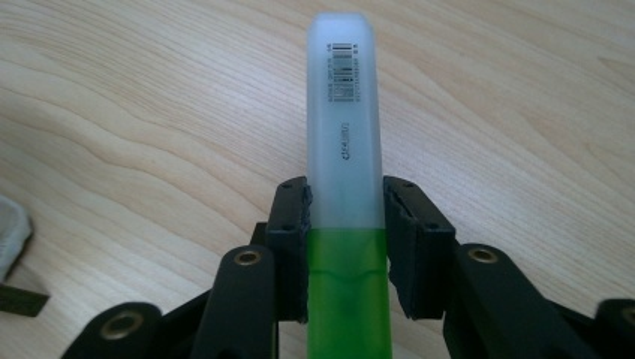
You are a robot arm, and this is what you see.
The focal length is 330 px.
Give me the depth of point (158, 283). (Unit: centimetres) 14.2 cm
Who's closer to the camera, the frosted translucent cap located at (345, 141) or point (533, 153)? The frosted translucent cap located at (345, 141)
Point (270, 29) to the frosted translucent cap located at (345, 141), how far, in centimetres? 13.1 cm
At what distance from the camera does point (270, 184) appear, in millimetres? 156 mm
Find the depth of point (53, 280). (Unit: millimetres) 143 mm
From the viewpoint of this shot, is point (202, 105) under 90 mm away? No
